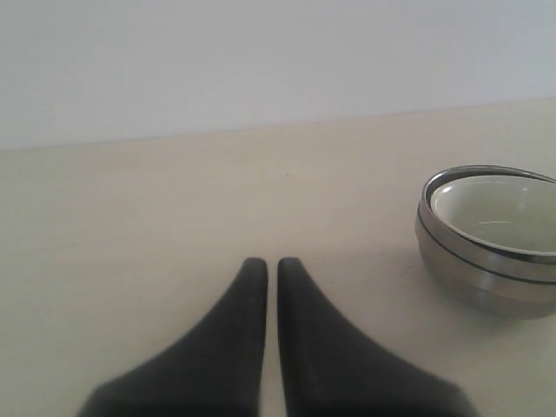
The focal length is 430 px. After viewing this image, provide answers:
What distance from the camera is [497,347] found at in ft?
1.06

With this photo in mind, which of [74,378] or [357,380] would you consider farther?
[74,378]

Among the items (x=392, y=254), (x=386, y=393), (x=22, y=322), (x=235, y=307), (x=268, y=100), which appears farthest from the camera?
(x=268, y=100)

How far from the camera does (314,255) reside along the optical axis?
41.8 cm

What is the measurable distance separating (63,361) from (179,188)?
254mm

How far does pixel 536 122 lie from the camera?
0.69m

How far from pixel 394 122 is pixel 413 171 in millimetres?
163

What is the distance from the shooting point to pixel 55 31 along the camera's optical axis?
56.4 cm

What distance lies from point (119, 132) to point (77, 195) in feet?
0.53

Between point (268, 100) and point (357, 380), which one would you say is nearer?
point (357, 380)

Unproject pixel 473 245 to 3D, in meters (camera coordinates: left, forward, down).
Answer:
(-0.139, 0.304, 0.040)

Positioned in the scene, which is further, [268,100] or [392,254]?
[268,100]

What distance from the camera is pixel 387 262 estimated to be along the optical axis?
408 mm

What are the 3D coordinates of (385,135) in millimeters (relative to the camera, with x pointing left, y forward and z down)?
(-167, 658, -83)

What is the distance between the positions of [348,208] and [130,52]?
369 mm

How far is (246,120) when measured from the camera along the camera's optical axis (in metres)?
0.68

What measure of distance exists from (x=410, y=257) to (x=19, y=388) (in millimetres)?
337

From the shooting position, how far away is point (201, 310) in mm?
360

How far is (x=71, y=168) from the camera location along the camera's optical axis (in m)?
0.58

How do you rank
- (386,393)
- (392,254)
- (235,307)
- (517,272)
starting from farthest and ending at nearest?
1. (392,254)
2. (517,272)
3. (235,307)
4. (386,393)

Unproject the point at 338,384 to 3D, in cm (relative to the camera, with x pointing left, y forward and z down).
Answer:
(-0.9, 6.3, 2.9)

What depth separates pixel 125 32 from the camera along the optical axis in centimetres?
57.9

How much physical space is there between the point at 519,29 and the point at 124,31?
1.949ft
